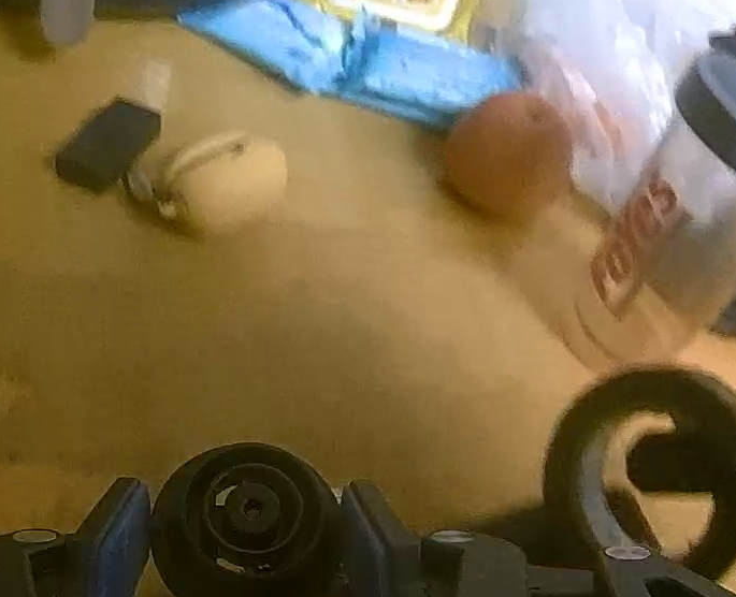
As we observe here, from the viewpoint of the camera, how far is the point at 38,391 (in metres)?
0.33

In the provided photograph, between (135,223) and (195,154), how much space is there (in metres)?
0.05

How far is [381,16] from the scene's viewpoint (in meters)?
0.55

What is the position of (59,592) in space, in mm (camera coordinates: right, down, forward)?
(-38, 37, 90)

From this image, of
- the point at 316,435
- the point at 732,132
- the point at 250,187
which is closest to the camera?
the point at 732,132

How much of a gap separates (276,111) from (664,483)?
0.37 metres

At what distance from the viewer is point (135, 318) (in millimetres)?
370

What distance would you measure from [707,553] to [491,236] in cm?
30.3

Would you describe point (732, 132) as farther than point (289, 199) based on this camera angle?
No

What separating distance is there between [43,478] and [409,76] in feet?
1.15

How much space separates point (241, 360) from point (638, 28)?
0.36 meters

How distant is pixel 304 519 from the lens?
0.14 meters

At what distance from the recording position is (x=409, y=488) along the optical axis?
357mm

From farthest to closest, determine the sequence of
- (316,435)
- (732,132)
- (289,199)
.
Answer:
(289,199), (316,435), (732,132)

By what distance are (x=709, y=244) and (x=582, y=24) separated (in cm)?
23.5

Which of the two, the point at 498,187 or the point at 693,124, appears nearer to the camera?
the point at 693,124

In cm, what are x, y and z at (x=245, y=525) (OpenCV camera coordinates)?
(-2.1, 4.1, 13.9)

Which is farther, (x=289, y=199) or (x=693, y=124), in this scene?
(x=289, y=199)

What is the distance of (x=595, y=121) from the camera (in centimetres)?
52.5

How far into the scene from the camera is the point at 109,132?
42.7cm

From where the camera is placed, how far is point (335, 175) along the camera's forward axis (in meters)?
0.48

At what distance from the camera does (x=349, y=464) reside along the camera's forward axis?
14.00 inches

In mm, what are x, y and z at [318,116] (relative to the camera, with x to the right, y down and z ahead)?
(-31, -118, 515)
